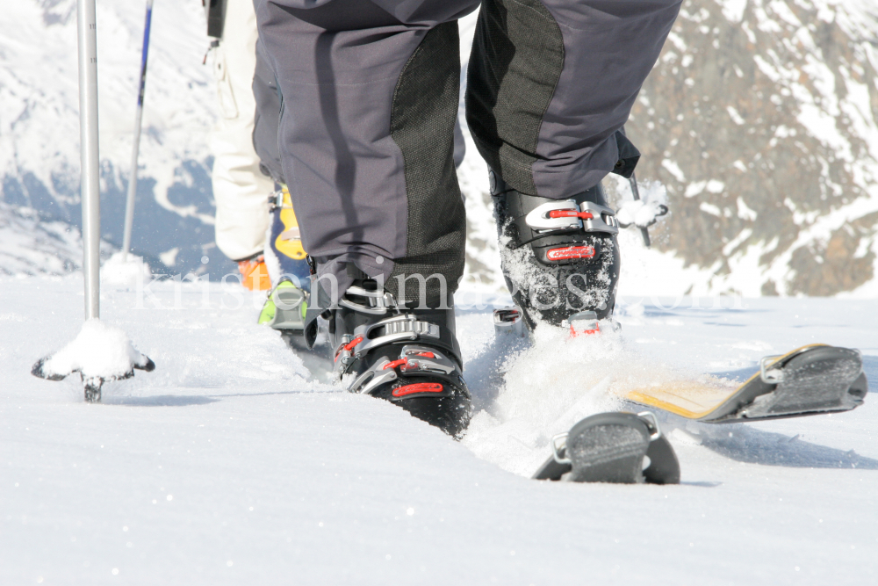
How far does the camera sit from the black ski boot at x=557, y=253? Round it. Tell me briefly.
About 1.00 m from the camera.
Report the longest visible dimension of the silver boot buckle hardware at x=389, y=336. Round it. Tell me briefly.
Looks like 0.10 m.
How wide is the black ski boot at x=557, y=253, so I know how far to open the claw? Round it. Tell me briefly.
0.14 m
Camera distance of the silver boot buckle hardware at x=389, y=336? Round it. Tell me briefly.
0.93 m.
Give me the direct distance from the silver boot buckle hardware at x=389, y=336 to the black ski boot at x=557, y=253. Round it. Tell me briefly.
My estimate is 0.20 m.
